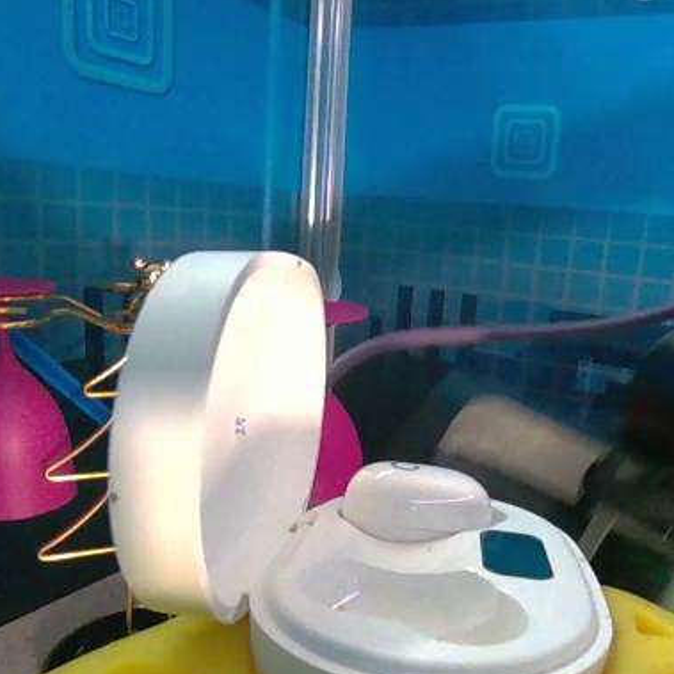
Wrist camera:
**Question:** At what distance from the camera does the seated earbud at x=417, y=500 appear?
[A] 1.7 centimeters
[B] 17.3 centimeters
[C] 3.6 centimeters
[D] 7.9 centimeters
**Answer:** [D]

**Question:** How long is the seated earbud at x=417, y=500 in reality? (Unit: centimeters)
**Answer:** 1.7 centimeters

